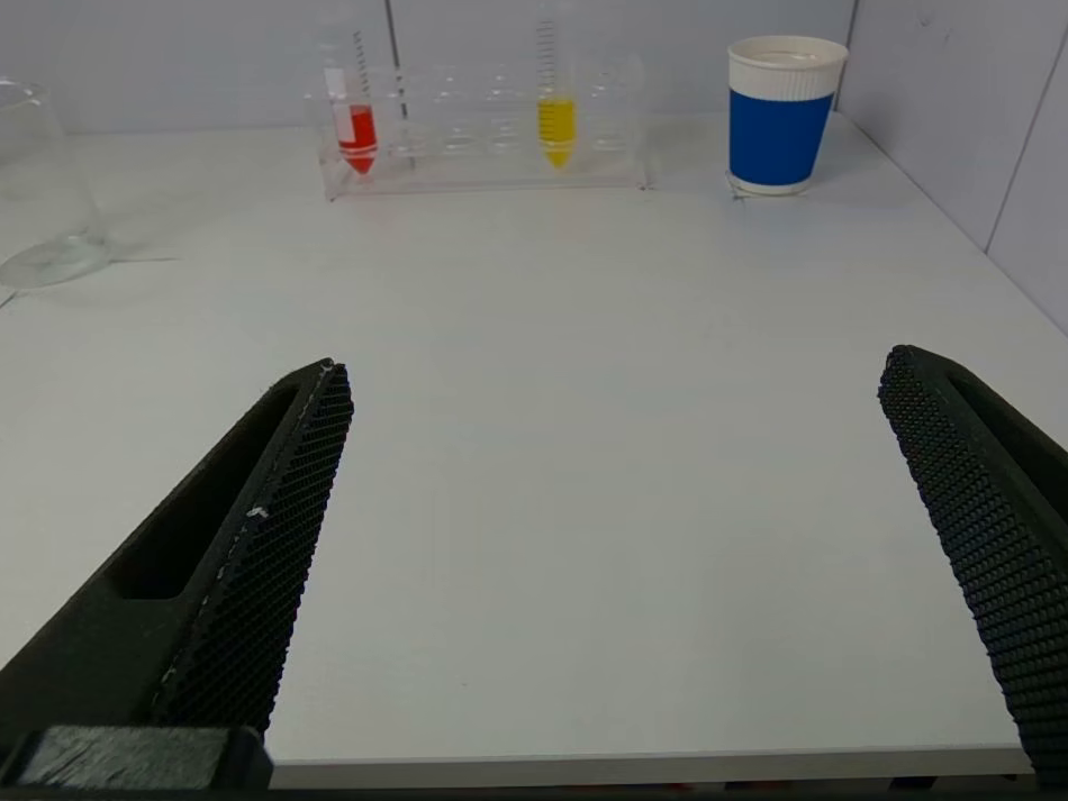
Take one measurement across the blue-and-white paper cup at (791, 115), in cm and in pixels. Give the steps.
True size ≈ 6.3 cm
Opposite edges: (730, 115), (826, 115)
Size in the image = 826 - 730 = 96 px
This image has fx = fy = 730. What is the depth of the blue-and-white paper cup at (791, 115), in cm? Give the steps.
Distance = focal length · true size / size in the image = 730 · 6.3 / 96 = 47.9 cm
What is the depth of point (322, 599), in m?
0.26
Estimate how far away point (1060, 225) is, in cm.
37.9
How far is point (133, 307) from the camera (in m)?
0.43
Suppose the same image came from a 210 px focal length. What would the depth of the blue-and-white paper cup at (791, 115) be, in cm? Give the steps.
Distance = focal length · true size / size in the image = 210 · 6.3 / 96 = 13.8 cm
